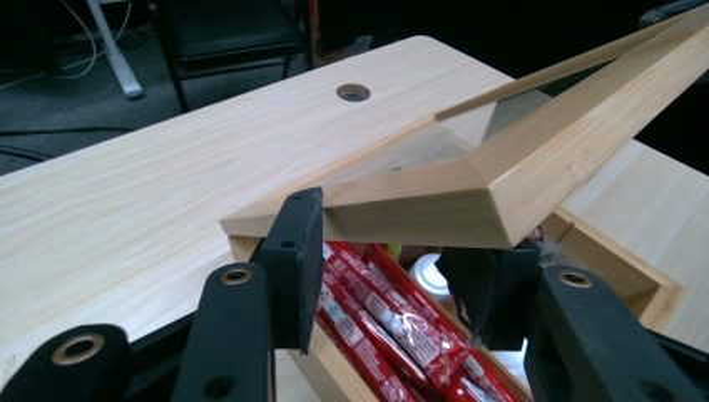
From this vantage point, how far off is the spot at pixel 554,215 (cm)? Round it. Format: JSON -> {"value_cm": 30}
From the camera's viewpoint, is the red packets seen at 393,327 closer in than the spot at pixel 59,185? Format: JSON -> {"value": true}
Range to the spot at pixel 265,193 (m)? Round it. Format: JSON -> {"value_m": 0.38}
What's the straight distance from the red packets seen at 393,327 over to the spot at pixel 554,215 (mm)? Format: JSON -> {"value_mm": 174}
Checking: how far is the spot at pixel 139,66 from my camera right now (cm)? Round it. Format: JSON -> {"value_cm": 170}
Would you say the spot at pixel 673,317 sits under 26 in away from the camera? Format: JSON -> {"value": true}
